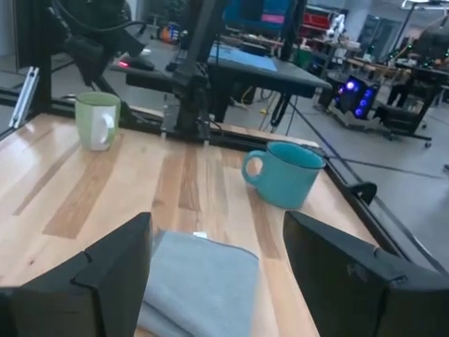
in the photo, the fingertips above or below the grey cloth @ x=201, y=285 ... above
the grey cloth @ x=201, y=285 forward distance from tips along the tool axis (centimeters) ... 19.2
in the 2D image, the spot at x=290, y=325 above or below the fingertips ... below
